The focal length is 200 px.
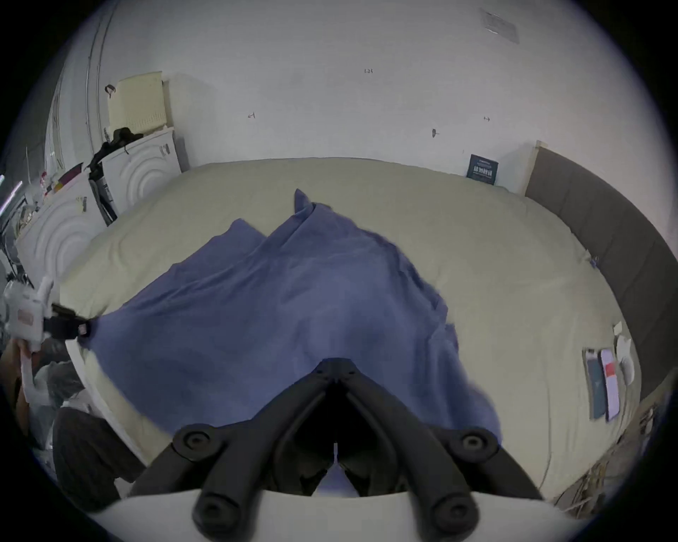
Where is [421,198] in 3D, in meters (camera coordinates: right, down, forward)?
(0.232, -0.207, 0.515)

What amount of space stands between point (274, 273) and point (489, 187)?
100.9cm

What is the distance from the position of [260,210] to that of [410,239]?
1.120 feet

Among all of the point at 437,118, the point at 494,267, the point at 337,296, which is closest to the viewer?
the point at 337,296

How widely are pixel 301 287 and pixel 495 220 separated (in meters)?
0.554

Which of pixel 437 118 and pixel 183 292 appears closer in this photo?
pixel 183 292

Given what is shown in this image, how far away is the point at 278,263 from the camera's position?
0.980 feet

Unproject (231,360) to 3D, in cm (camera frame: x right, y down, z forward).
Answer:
(-12.4, 10.3, 19.5)

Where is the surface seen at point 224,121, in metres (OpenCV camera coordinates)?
(-0.693, -0.907, 0.864)

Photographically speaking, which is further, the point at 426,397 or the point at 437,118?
the point at 437,118

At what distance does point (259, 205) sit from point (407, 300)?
412 mm

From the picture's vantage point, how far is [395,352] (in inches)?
8.18

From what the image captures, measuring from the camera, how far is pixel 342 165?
0.772 m

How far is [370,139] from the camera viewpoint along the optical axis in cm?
86.3

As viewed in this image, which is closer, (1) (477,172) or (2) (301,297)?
(2) (301,297)

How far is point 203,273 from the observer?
11.39 inches

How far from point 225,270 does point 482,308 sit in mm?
394

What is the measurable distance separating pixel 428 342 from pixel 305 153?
1.083 metres

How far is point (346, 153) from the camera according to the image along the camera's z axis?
93.1 cm

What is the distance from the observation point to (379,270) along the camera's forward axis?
28.8 cm

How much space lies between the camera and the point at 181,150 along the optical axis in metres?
0.998

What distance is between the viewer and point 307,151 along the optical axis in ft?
3.136

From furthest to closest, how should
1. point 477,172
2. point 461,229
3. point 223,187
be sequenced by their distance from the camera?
point 477,172 > point 223,187 > point 461,229
